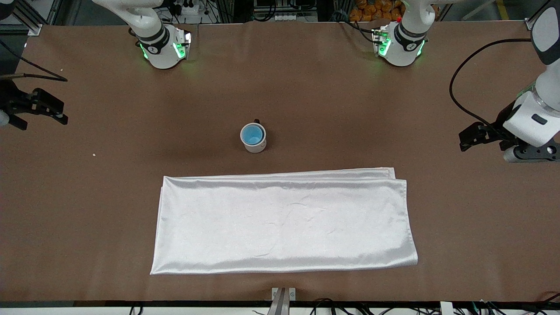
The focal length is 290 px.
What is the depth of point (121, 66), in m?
1.29
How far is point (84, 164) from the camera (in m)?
1.14
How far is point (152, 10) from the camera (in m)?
1.07
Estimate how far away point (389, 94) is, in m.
1.21
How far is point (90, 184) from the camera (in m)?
1.11
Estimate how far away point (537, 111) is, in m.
0.46
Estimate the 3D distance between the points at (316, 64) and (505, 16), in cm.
214.1
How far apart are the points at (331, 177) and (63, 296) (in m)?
1.01
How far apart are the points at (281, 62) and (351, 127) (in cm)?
42.4
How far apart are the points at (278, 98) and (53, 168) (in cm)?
93.6
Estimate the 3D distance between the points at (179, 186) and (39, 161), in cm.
59.2
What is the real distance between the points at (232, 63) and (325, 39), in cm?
43.5
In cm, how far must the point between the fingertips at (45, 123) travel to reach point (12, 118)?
5.4
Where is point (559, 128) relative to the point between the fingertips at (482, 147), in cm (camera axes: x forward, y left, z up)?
-21.1, 2.6, 2.2
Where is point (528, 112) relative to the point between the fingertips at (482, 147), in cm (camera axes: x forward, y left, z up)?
-19.8, 6.5, 4.9
